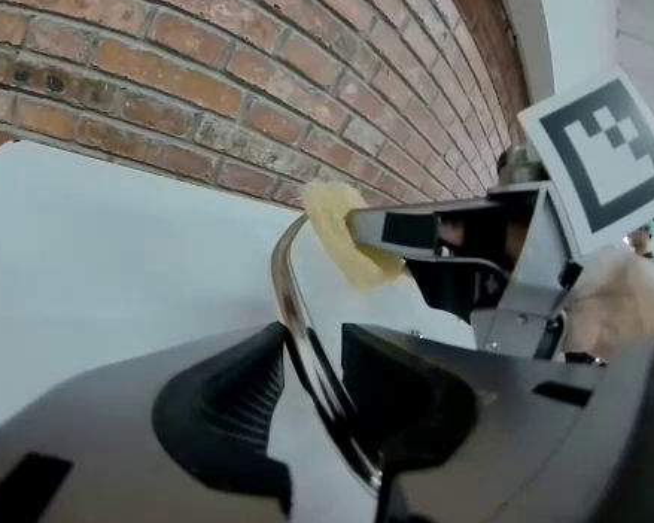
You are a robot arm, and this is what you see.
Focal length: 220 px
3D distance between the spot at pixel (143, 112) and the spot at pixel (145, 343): 32.5 cm
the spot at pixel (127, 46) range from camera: 14.5 cm
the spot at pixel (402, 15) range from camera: 25.8 cm
